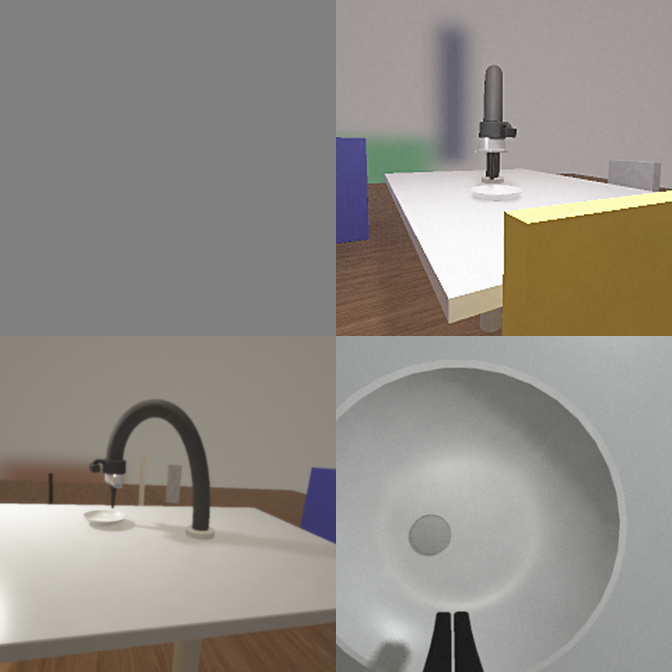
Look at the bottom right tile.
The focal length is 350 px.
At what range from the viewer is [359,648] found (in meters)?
0.143

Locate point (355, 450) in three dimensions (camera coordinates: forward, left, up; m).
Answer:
(0.140, 0.063, 0.023)

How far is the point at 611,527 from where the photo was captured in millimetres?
154

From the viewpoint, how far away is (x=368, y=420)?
136mm

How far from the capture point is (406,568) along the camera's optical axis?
0.162 metres

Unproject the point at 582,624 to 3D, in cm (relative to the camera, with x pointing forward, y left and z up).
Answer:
(15.7, -3.3, -5.2)

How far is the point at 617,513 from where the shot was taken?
0.151 metres

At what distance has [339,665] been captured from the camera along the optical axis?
0.168m

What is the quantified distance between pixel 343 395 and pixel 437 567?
9.2cm

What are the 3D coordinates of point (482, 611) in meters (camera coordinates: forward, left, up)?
(0.169, 0.011, -0.053)

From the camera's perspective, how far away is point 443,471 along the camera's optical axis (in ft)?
0.519

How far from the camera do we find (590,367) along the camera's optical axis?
16.6cm

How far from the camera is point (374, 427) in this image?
0.140 metres
